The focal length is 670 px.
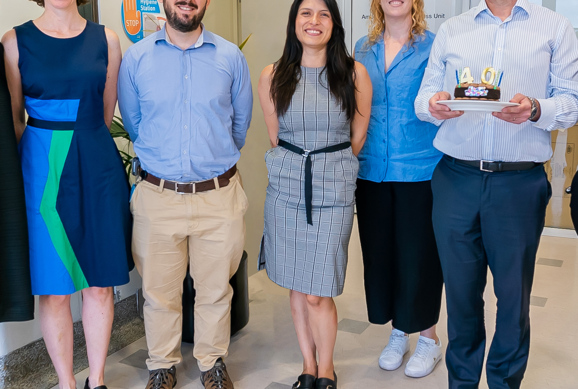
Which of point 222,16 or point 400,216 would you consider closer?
point 400,216

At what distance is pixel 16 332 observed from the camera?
280 cm

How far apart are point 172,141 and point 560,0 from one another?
361 cm

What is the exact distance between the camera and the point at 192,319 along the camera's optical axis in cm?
317

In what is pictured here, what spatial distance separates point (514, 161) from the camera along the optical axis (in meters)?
2.12

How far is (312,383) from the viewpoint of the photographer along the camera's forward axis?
2642 mm

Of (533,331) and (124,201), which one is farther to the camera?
(533,331)

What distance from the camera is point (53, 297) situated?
2483 millimetres

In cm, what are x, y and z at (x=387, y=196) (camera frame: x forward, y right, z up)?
(257, 38, -1)

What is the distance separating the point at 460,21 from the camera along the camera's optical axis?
2.24 m

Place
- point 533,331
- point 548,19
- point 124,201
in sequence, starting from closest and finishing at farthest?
point 548,19 → point 124,201 → point 533,331

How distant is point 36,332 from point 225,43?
1.47 m

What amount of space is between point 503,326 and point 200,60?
1.43 metres

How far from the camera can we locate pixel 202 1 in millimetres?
2422

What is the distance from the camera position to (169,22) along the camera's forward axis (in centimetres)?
241

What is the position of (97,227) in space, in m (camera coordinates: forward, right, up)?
(2.46, -0.69, -0.12)

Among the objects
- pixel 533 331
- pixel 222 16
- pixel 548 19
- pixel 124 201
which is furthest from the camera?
pixel 222 16

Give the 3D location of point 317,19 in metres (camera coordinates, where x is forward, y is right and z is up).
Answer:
(2.31, 0.10, 0.61)

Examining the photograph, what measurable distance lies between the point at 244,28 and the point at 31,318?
3.97m

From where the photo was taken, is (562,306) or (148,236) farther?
(562,306)

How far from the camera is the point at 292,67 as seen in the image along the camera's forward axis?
2.38 m

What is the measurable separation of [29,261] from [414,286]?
4.70 feet

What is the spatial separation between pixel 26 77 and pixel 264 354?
1.61 meters
